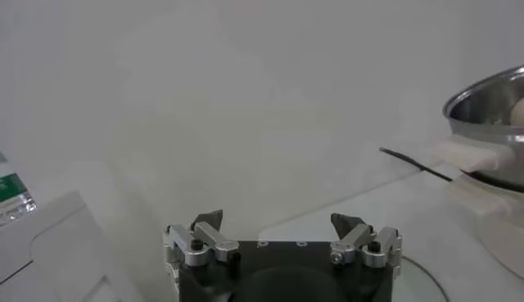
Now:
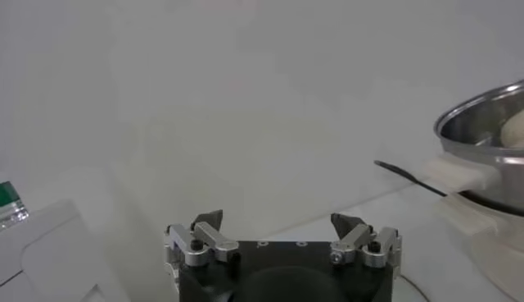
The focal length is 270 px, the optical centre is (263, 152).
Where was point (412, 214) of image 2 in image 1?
[418, 201]
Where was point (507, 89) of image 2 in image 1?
[517, 71]
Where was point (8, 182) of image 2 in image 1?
[15, 174]
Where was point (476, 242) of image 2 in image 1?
[485, 225]
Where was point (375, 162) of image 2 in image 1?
[380, 148]
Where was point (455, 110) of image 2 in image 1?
[464, 93]
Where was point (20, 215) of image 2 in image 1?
[27, 206]
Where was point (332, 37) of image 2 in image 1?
[335, 24]
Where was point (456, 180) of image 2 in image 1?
[468, 160]
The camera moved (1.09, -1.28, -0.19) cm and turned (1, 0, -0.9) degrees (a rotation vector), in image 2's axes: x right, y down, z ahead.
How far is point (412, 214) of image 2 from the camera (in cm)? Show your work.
In image 1: (418, 201)
Lens distortion: small
Corrected for the turn = (418, 201) rotated by (-1, 0, 0.9) degrees = (418, 208)
Parallax in x = 418 - 412 = 6 px, too small to triangulate
Estimated depth ≈ 58.1 cm
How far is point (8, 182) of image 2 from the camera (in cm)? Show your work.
In image 1: (15, 174)
Lens distortion: small
Corrected for the turn = (15, 174) rotated by (-1, 0, 0.9) degrees = (14, 175)
Parallax in y = 175 - 182 = -7 px, too small to triangulate
Estimated depth ≈ 48.3 cm
